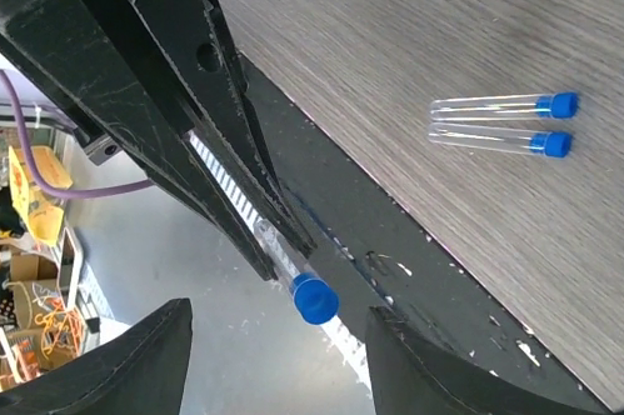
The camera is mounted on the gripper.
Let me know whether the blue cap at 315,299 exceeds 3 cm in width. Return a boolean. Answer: False
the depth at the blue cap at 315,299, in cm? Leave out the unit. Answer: 15.4
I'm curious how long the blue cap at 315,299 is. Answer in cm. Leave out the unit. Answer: 1.7
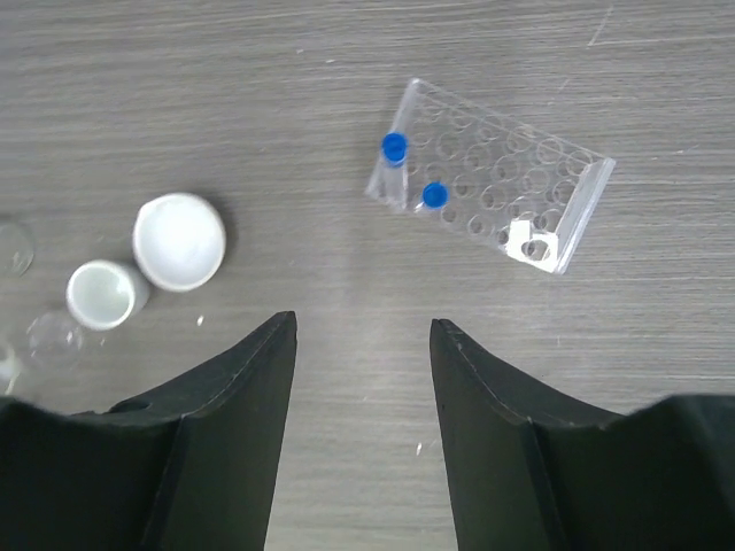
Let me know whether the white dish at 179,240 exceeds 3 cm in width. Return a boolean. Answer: True
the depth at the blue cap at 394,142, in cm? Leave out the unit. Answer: 22.7
